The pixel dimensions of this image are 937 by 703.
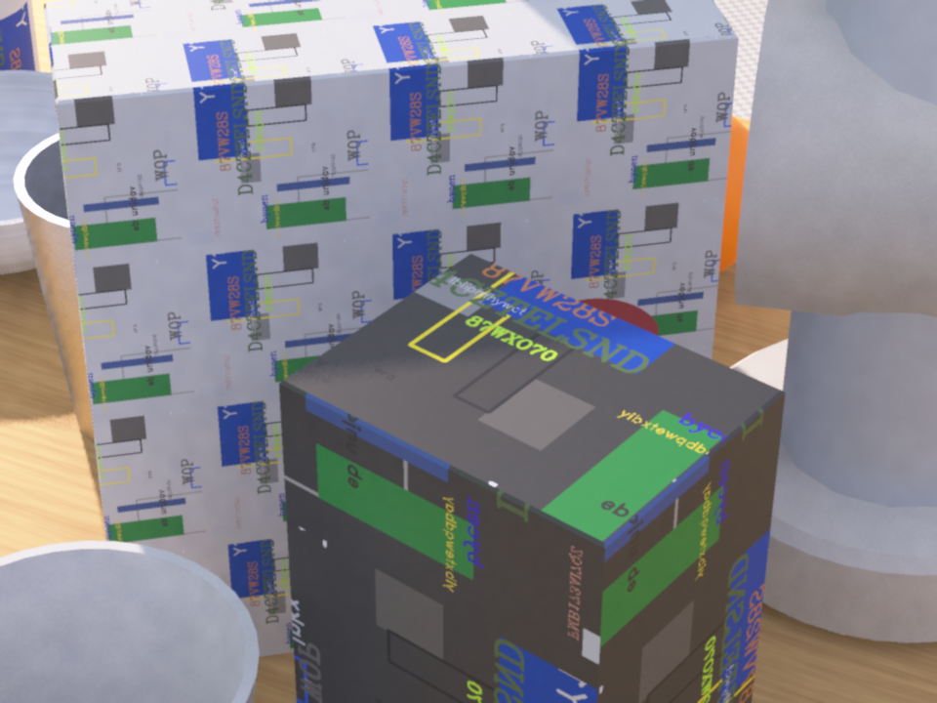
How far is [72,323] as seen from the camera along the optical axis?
72.2 centimetres

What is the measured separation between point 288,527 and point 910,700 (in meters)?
0.22

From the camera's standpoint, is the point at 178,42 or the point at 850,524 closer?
the point at 178,42

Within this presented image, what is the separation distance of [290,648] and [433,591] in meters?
0.17

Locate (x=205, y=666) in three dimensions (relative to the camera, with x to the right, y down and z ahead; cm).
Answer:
(-6.7, 8.0, 56.8)

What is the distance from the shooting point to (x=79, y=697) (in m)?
0.59

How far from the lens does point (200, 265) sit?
1.930ft

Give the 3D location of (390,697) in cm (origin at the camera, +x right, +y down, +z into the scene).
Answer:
(-1.9, 8.4, 53.9)

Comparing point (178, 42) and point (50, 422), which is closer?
point (178, 42)

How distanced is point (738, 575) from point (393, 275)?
136 millimetres

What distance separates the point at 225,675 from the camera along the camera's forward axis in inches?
22.00

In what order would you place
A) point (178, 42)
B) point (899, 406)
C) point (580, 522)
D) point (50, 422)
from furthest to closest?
point (50, 422), point (899, 406), point (178, 42), point (580, 522)

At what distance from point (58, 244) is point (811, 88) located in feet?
0.80

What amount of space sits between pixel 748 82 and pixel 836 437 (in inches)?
78.14

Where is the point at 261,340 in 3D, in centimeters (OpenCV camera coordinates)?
(-5.7, -0.3, 60.6)

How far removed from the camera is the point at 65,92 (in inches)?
21.89

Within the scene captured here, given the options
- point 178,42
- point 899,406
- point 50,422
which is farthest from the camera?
point 50,422

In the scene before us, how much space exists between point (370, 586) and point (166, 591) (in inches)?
2.73

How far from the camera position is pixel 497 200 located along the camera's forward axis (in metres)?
0.60

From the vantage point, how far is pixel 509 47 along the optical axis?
1.892 ft

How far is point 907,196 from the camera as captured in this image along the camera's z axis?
1.990 ft

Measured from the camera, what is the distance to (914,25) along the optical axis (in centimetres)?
59.6
